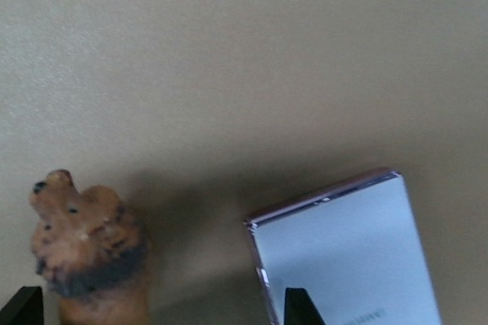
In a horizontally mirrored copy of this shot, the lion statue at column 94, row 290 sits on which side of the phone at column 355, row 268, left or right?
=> right
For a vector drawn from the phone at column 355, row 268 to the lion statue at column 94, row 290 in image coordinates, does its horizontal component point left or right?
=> left
